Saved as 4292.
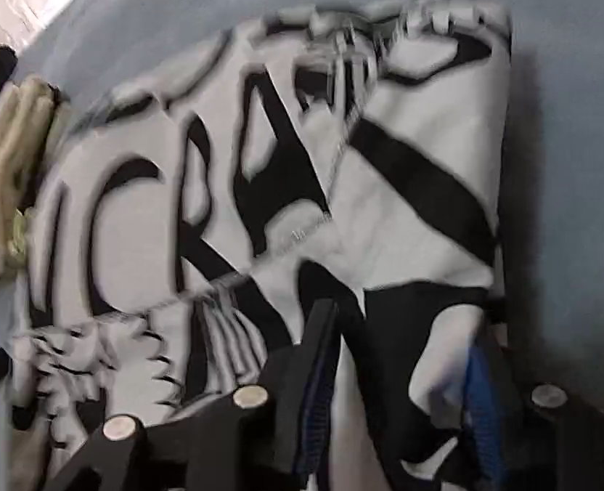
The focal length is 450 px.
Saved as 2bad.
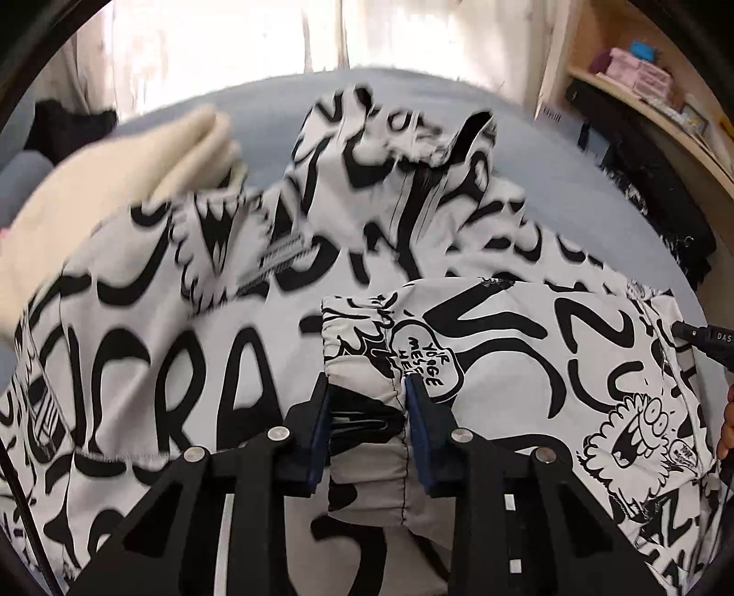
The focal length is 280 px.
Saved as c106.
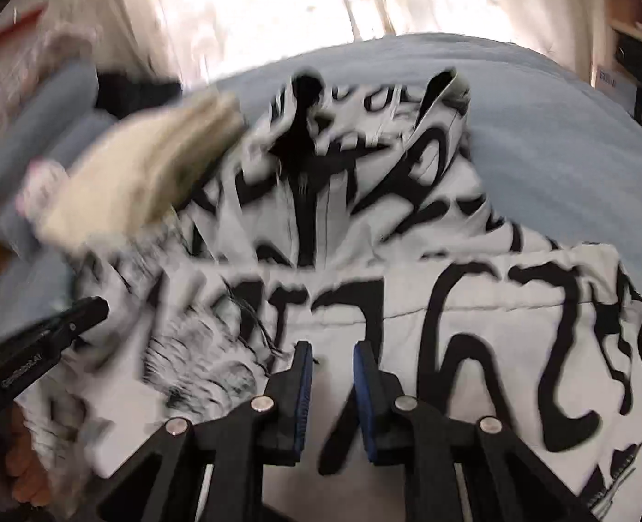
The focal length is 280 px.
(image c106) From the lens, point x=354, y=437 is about 10.8cm away.
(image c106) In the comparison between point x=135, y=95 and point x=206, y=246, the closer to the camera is point x=206, y=246.
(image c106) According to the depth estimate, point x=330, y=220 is 19.0cm from the camera.
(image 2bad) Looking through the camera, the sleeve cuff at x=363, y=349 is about 12.4cm away.
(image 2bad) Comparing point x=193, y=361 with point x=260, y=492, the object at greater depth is point x=193, y=361.
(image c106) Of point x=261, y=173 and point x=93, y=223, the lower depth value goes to point x=261, y=173.
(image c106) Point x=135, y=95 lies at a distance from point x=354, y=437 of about 126.0cm.
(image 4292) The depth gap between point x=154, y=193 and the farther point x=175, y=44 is 19.2cm.
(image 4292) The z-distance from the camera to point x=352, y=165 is 14.5cm.
